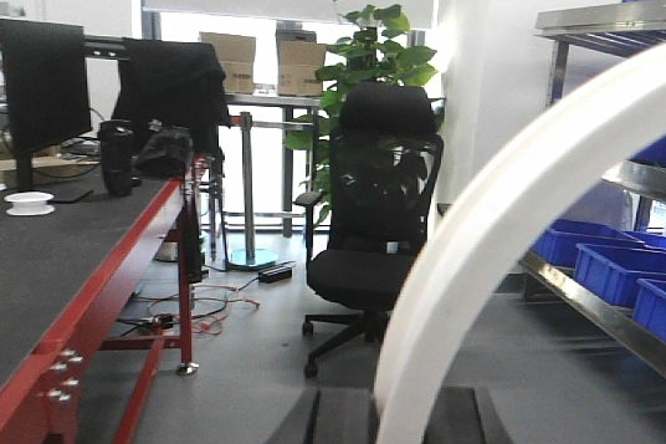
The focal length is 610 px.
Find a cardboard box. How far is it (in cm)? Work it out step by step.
Location: (300, 57)
Edges: (279, 68), (317, 69)
Apparent size = √((317 − 279)² + (69 − 68)²) = 38 px
Actual size ≈ 19.7 cm
Depth = focal length × actual size / apparent size = 610 × 19.7 / 38 = 316.2 cm
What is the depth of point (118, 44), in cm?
221.4
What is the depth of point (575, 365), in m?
2.494
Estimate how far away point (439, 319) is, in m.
0.080
